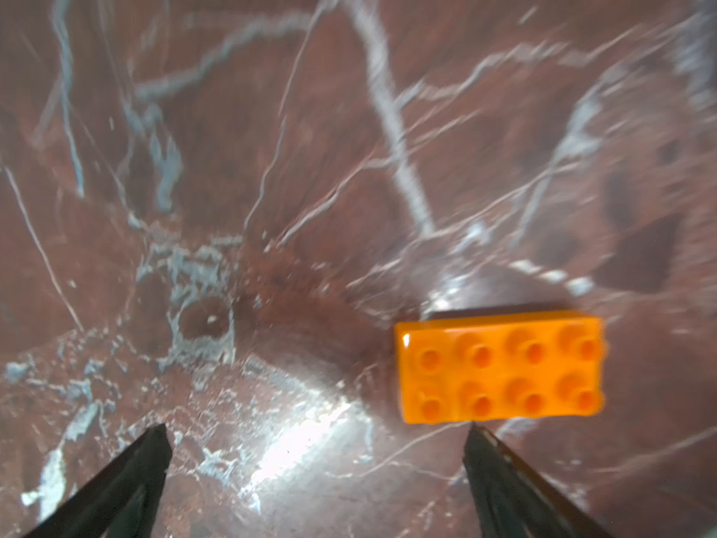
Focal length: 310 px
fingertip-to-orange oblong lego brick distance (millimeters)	59
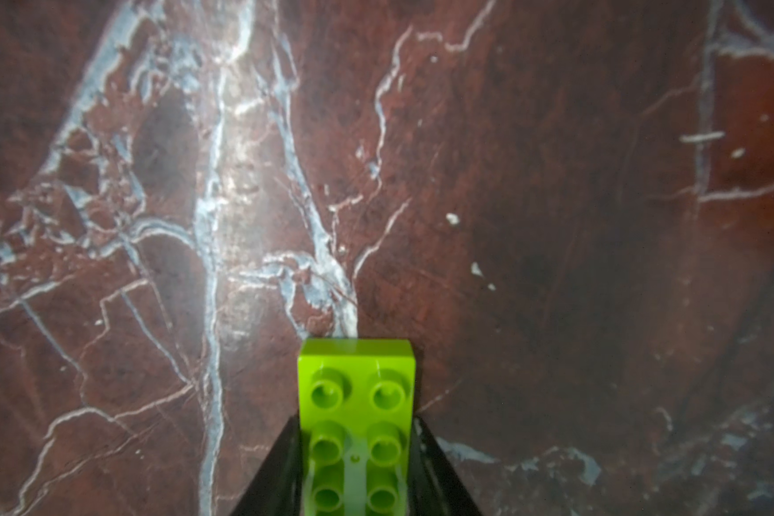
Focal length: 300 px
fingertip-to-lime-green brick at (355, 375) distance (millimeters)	27
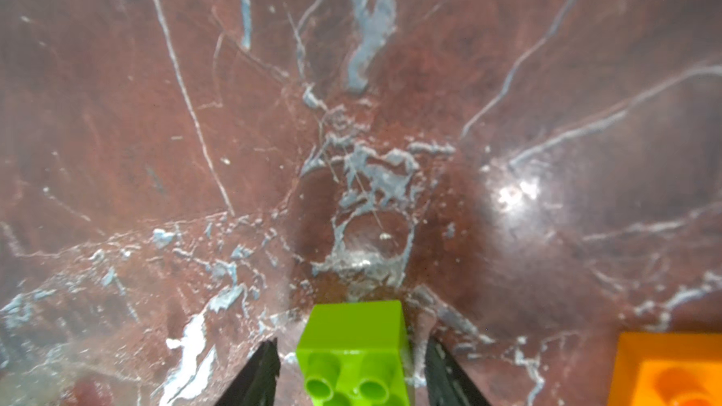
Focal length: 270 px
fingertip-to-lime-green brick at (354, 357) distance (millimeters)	17
